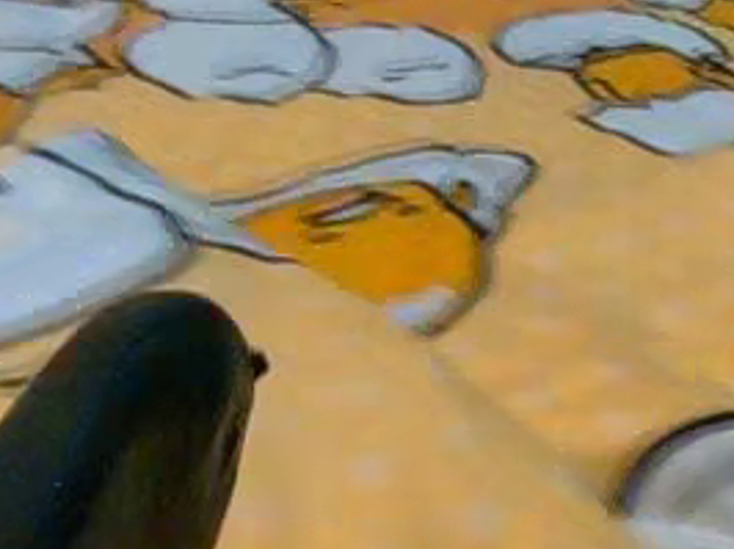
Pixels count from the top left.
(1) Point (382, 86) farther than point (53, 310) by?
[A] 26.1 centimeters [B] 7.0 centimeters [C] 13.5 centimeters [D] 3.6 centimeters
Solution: [A] 26.1 centimeters
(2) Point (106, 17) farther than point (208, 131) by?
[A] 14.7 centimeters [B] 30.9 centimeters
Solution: [A] 14.7 centimeters
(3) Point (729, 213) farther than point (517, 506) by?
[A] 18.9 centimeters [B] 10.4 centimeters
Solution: [A] 18.9 centimeters
